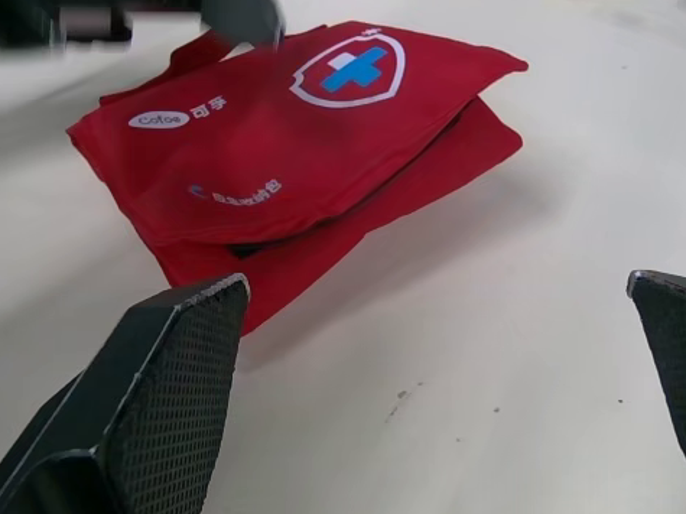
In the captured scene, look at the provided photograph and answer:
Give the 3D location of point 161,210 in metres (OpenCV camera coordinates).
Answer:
(-0.069, -0.018, 0.218)

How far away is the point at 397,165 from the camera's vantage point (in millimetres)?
227

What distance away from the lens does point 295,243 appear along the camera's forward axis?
0.216m

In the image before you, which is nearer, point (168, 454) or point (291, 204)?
point (168, 454)

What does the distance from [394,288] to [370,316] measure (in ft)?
0.068

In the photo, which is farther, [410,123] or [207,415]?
[410,123]

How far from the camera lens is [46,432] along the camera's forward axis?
61mm

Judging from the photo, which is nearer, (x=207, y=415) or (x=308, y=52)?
(x=207, y=415)

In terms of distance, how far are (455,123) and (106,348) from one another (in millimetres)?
217

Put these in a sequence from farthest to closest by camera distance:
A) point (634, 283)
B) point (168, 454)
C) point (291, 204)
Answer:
point (291, 204)
point (634, 283)
point (168, 454)

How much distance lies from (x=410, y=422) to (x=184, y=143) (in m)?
0.152

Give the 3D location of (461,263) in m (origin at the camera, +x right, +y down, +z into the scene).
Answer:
(0.058, 0.003, 0.274)

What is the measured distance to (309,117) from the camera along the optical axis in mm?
251

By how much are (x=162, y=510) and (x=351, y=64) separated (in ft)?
0.781

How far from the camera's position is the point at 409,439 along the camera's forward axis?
0.213m

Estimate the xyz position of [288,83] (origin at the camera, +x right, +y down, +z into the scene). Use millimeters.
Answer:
(-26, -82, 269)

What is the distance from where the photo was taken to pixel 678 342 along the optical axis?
8.4cm

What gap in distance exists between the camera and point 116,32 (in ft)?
0.793

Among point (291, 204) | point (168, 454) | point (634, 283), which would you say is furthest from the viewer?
point (291, 204)

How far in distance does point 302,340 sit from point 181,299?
6.43 inches

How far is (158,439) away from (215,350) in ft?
0.070

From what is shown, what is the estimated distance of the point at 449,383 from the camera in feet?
0.754

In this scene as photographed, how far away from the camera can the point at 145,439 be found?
0.064 metres
